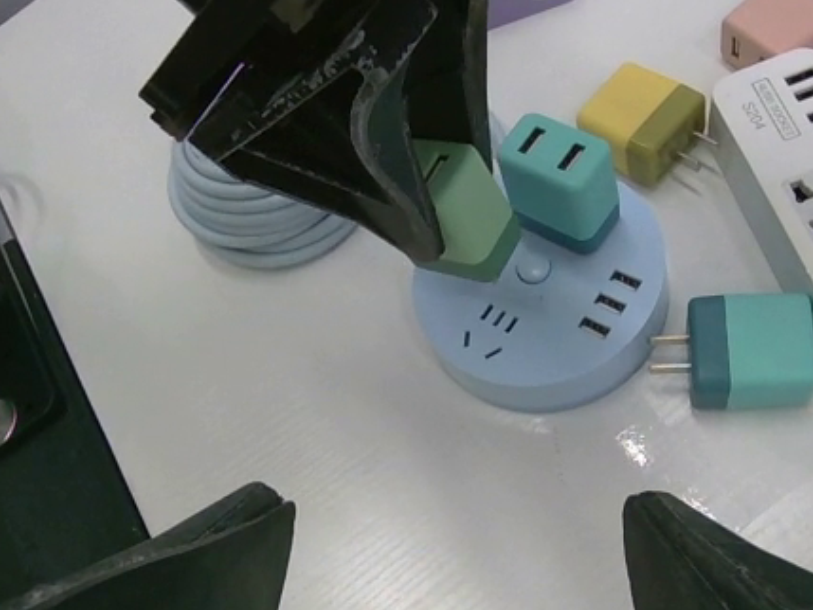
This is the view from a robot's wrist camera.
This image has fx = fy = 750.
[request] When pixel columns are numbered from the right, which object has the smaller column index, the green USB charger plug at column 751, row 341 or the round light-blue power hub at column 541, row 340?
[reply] the green USB charger plug
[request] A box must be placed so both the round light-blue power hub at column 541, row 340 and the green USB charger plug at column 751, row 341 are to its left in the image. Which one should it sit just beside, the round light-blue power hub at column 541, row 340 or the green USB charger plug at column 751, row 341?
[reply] the green USB charger plug
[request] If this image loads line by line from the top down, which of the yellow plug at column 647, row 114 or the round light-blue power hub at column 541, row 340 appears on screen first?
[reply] the yellow plug
